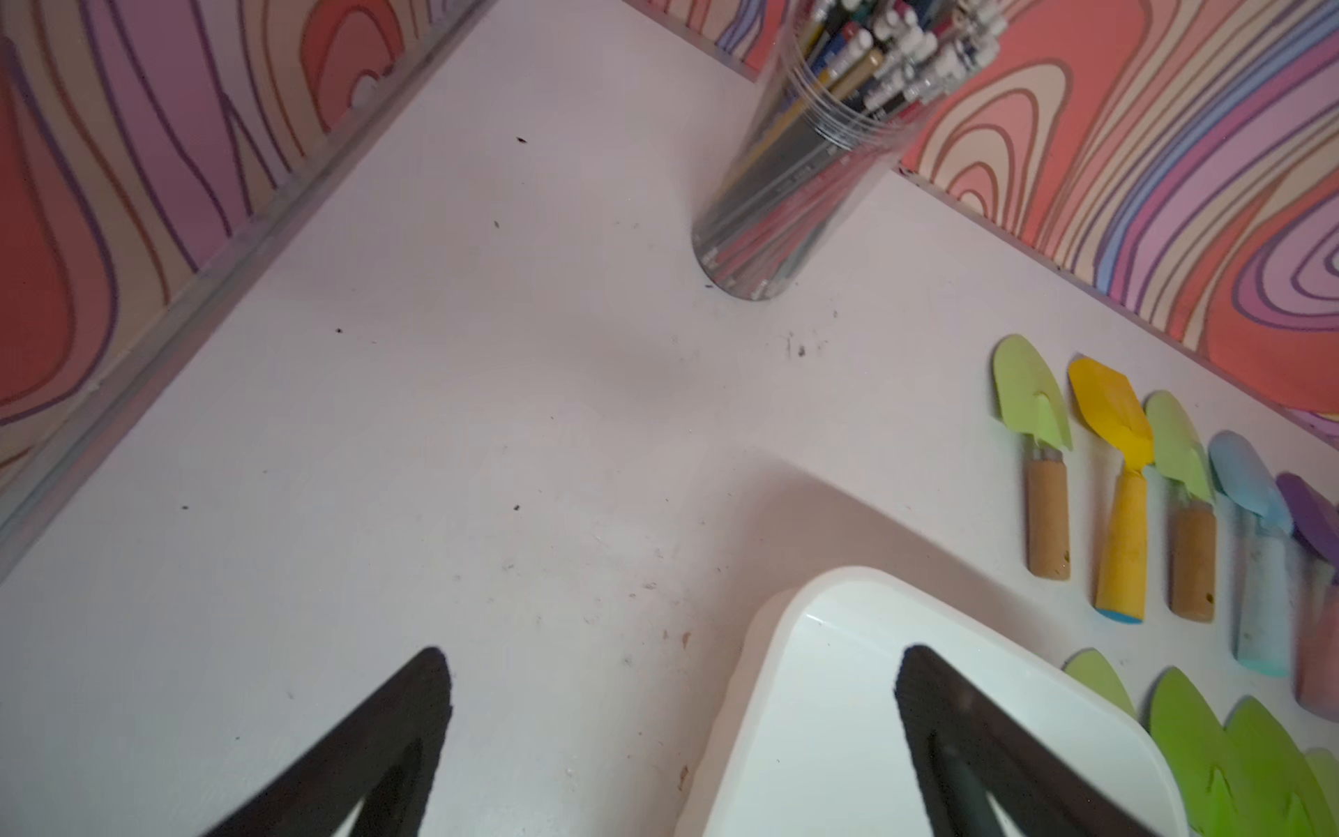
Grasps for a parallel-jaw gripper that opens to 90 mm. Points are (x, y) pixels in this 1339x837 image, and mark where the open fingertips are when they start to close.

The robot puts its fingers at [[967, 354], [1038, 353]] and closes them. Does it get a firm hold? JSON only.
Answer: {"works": false, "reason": "slips"}

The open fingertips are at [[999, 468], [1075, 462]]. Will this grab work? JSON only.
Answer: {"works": true}

